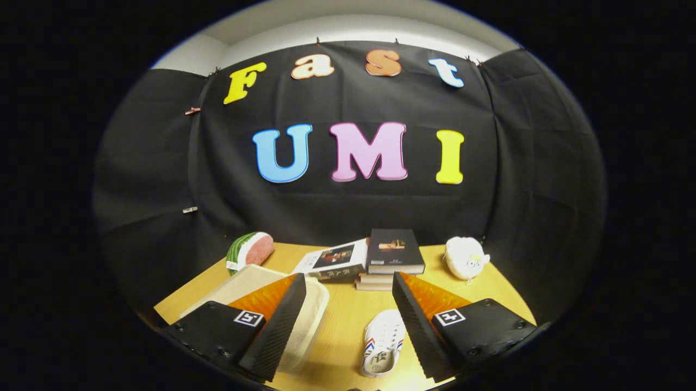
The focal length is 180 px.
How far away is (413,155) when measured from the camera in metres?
0.830

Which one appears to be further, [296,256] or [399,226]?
[399,226]

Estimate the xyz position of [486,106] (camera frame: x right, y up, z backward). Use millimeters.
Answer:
(858, 704, -727)

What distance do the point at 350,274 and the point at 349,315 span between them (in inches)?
5.80

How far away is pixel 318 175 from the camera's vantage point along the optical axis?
2.854 feet

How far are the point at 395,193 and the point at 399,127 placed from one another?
386 mm

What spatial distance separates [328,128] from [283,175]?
0.363 meters

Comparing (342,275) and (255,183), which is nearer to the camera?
(342,275)

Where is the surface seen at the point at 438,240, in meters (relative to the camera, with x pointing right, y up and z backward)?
(0.490, -0.253, -0.921)

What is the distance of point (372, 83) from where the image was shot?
2.444 feet

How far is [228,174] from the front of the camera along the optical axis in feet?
2.833

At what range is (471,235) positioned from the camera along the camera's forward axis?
91.4 centimetres

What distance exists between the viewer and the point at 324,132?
81.7 cm

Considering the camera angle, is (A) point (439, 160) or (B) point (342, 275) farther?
(A) point (439, 160)

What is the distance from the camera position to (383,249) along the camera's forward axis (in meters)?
0.571

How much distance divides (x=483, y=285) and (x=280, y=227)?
1.011 meters

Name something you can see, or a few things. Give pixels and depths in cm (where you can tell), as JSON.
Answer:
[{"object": "white plush toy", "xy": [466, 258], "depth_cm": 48.4}, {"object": "storage box", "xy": [309, 317]}, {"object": "watermelon-slice toy", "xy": [250, 251], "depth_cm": 58.1}, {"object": "wooden table", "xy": [348, 320], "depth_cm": 37.9}]

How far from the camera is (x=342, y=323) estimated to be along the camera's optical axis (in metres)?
0.367
